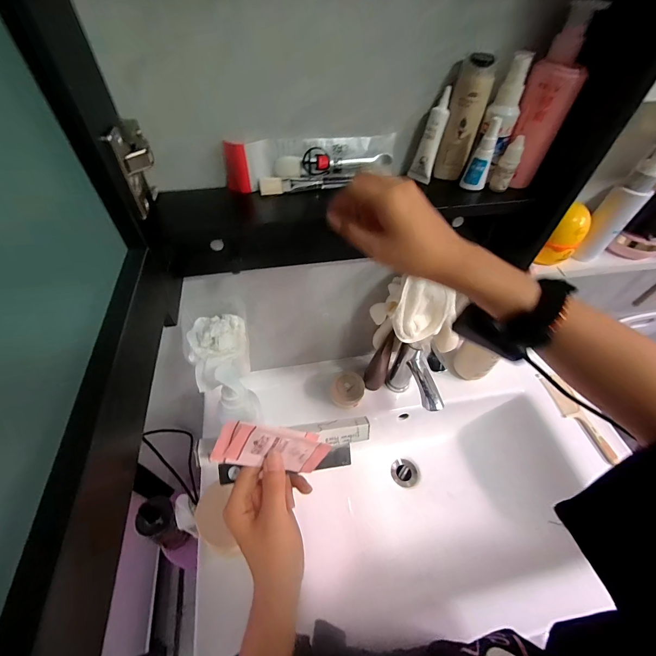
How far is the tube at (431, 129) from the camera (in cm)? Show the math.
Edges: (452, 87), (415, 181)
Physical size ≈ 11.4 cm
Size in the image = √((452 − 415)² + (181 − 87)²) = 101 px
Focal length ≈ 320 px
Depth = focal length × physical size / size in the image = 320 × 11.4 / 101 = 36.1 cm
